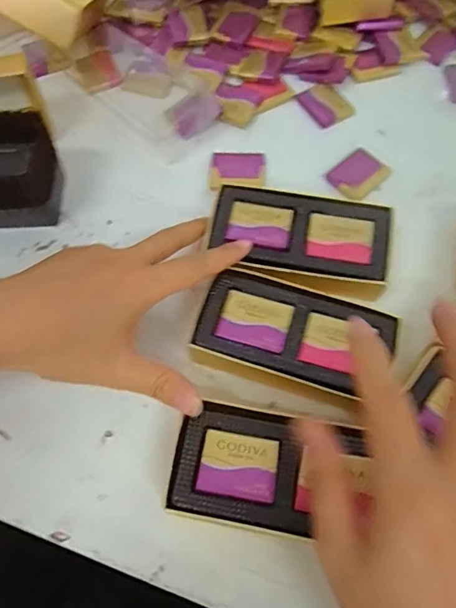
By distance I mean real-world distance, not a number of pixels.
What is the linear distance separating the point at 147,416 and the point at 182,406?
49 mm

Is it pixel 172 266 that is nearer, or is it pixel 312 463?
pixel 312 463

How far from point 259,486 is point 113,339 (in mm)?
104

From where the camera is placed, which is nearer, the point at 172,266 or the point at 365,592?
the point at 365,592

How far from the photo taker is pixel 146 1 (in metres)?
0.42

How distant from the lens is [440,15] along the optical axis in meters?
0.42

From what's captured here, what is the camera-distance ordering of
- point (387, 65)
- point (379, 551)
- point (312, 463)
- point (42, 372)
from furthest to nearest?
point (387, 65), point (42, 372), point (312, 463), point (379, 551)

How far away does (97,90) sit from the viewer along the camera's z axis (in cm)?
39.9

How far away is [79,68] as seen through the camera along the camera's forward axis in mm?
410

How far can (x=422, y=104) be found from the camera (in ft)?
1.26

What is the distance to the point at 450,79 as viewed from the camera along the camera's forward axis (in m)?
0.39

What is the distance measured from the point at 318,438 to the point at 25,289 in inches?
6.20

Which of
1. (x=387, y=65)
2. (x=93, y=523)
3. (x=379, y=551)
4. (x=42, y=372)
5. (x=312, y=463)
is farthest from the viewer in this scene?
(x=387, y=65)

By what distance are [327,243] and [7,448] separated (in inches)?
9.00

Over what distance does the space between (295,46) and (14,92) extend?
0.23 m

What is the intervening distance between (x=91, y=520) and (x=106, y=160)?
0.25 m

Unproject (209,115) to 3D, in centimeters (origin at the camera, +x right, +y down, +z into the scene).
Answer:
(-1.5, -14.6, 37.2)

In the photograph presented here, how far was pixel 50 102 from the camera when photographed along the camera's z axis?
0.39 metres

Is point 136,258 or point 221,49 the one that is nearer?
point 136,258

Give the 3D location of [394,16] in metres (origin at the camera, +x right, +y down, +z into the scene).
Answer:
(0.145, -0.249, 0.415)

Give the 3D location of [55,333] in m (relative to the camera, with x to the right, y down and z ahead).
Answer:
(-0.083, 0.014, 0.230)

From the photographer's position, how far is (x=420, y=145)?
1.209 ft

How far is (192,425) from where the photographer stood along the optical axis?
0.831 ft
